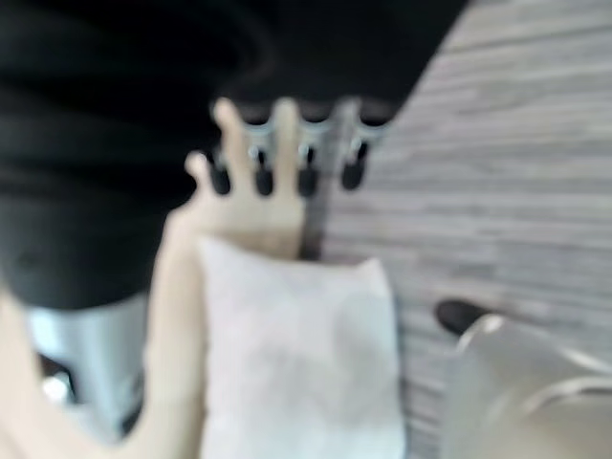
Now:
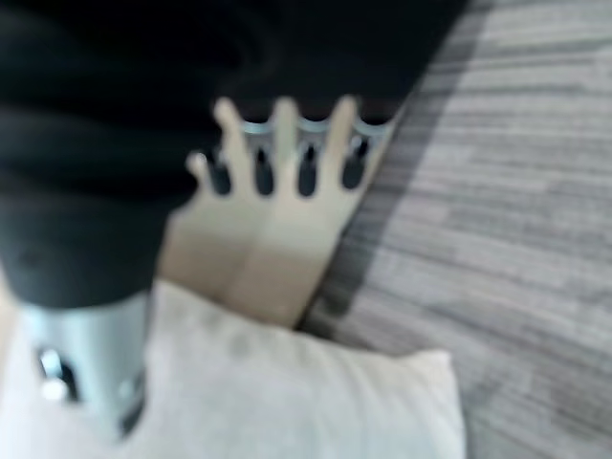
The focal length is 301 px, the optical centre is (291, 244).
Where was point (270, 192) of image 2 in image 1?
on the gripper
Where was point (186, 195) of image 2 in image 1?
on the gripper
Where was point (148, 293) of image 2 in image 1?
on the gripper
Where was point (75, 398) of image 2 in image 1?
on the gripper
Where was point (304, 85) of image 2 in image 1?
on the gripper
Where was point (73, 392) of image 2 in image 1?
on the gripper
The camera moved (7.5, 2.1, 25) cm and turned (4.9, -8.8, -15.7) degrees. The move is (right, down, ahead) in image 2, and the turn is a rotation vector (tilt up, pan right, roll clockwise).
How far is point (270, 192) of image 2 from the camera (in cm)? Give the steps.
Same point in image 1: it moves with the camera, so can't triangulate
Estimated depth ≈ 18.4 cm
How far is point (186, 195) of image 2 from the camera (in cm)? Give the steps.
Same point in image 1: it moves with the camera, so can't triangulate
Estimated depth ≈ 7.6 cm
